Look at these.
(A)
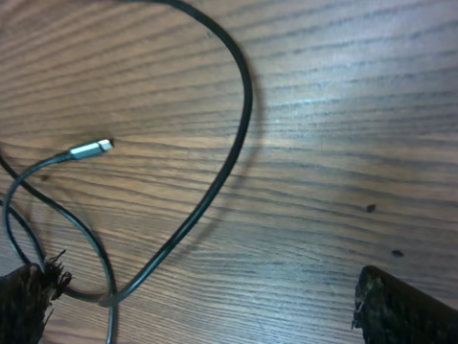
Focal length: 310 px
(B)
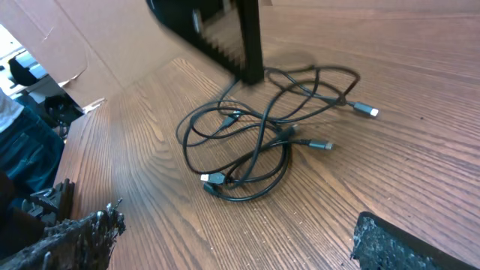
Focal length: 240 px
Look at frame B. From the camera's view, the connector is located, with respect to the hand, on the right.
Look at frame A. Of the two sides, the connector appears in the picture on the left.
